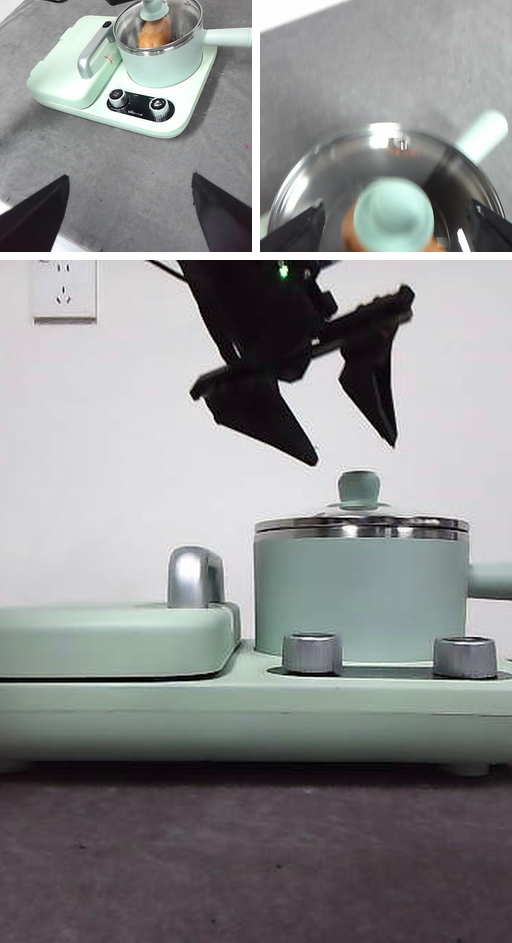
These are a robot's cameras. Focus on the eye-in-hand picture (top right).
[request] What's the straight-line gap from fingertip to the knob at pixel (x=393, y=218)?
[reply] It measures 0.9 in.
